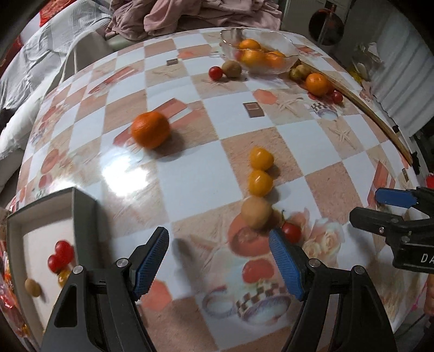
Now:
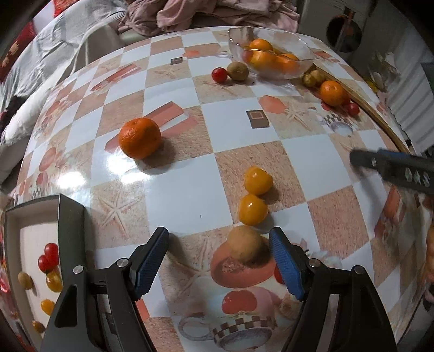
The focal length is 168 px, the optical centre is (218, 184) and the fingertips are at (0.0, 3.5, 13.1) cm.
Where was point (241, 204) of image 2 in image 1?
[250, 178]
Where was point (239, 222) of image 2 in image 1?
[249, 195]
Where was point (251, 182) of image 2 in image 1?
[256, 160]
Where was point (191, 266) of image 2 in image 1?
[210, 240]
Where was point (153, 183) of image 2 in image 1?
[167, 170]
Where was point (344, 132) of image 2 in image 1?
[330, 117]
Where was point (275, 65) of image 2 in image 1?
[265, 62]
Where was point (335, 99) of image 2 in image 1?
[320, 89]
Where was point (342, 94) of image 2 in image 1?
[326, 84]
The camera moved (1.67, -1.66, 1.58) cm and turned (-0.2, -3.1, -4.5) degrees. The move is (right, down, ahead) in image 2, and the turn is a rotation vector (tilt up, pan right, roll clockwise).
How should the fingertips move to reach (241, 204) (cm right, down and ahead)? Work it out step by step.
Same point in image 1: (250, 178)
Lens distortion: small
Corrected for the turn = (250, 178) rotated by (0.2, 3.1, 4.5) degrees = (260, 180)
Disparity in y = 180 - 204 = -24 px
Pixels from centre = 180 - 184 = -4 px
Depth = (focal length * move down - pixels from centre * move ahead) / disparity = (168 * (-1.66) - (-4) * 1.58) / (-24) = (-278.88 - (-6.32)) / (-24) = -272.56 / (-24) = 11.4 cm
Right of the camera = (x - centre x) * depth / focal length = (241 - 218) * 11.4 / 168 = 1.6 cm
Down from the camera = (y - centre y) * depth / focal length = (204 - 184) * 11.4 / 168 = 1.4 cm
Offset = (right, down, depth) - fingertips = (1.6, 1.4, 11.4) - (0.0, 3.5, 13.1) = (1.6, -2.1, -1.7) cm
Would the fingertips close on that exact spot? no
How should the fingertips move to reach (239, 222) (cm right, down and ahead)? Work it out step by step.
Same point in image 1: (249, 195)
Lens distortion: small
Corrected for the turn = (249, 195) rotated by (0.2, 3.1, 4.5) degrees = (258, 197)
Disparity in y = 197 - 222 = -25 px
Pixels from centre = 197 - 184 = 13 px
Depth = (focal length * move down - pixels from centre * move ahead) / disparity = (168 * (-1.66) - 13 * 1.58) / (-25) = (-278.88 - 20.54) / (-25) = -299.42 / (-25) = 12.0 cm
Right of the camera = (x - centre x) * depth / focal length = (239 - 218) * 12.0 / 168 = 1.5 cm
Down from the camera = (y - centre y) * depth / focal length = (222 - 184) * 12.0 / 168 = 2.7 cm
Offset = (right, down, depth) - fingertips = (1.5, 2.7, 12.0) - (0.0, 3.5, 13.1) = (1.5, -0.8, -1.1) cm
Would the fingertips close on that exact spot? maybe
